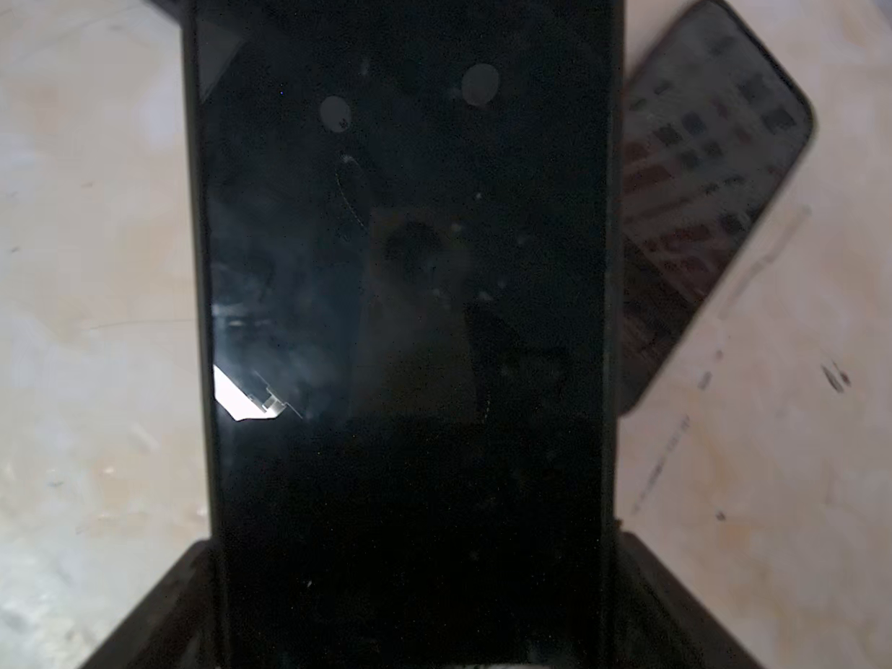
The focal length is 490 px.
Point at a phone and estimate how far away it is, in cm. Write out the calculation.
Location: (401, 46)
Edges: (200, 325), (616, 325)
Size in pixels = 616 - 200 = 416 px
Actual size ≈ 6.7 cm
Distance = focal length * actual size / size in pixels = 490 * 6.7 / 416 = 7.9 cm
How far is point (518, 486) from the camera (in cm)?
8.0
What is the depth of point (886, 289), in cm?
21.3
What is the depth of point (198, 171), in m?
0.077
